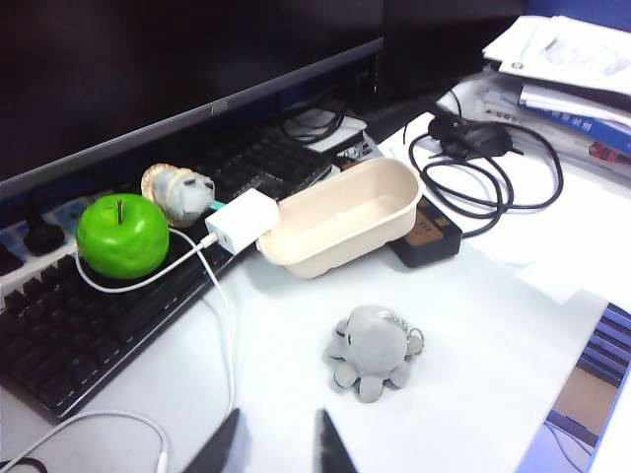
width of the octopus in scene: 8.3 centimeters
